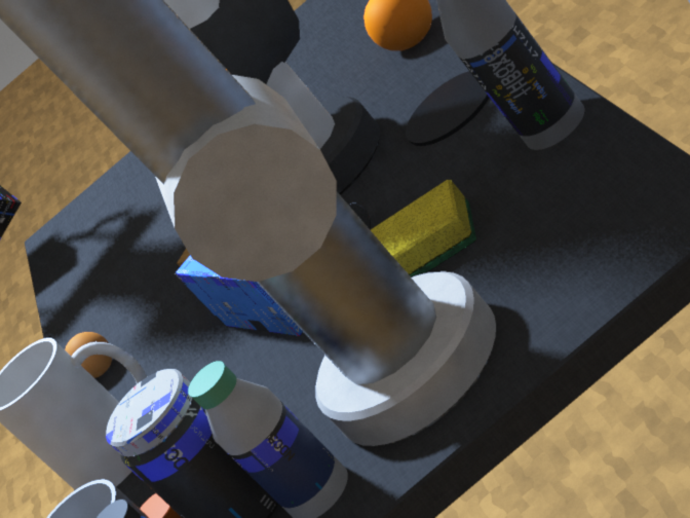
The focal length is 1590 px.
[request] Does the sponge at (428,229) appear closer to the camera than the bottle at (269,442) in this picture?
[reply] no
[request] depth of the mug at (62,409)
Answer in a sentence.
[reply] I'd estimate 1.24 meters.
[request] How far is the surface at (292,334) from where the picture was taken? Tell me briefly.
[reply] Estimated at 1.27 meters.
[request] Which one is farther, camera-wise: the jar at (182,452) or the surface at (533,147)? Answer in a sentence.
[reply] The surface at (533,147), it's more distant.
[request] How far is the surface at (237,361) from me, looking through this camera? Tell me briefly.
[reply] About 1.30 meters from the camera.
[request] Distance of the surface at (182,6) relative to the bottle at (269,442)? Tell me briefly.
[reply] Straight line: 0.46 meters.
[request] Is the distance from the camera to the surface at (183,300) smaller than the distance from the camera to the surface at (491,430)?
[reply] no
